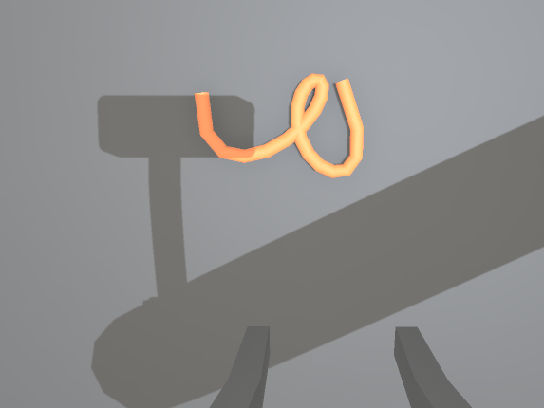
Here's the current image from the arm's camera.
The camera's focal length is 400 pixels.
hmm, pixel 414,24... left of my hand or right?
right
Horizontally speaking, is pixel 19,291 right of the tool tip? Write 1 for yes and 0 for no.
0
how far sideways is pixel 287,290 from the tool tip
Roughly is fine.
left: 2 centimetres
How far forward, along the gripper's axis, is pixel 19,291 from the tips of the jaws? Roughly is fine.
5 centimetres
